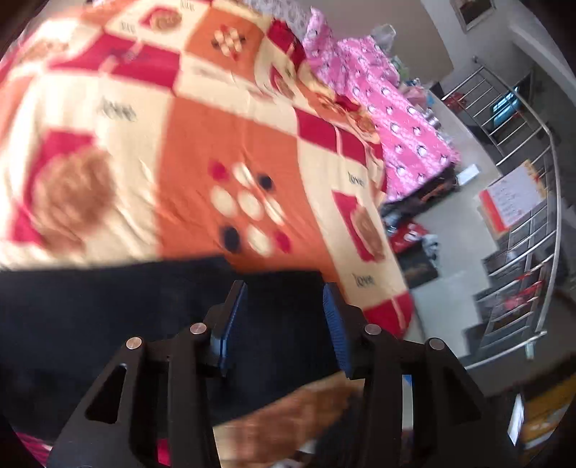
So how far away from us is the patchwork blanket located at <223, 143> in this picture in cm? Approximately 31cm.
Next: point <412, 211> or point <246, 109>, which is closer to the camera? Point <246, 109>.
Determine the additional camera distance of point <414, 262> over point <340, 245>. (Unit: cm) Approximately 115cm.
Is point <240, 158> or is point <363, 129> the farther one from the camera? Point <363, 129>.
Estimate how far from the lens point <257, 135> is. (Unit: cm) Approximately 35cm.
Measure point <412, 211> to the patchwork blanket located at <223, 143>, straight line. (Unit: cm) Approximately 157cm.
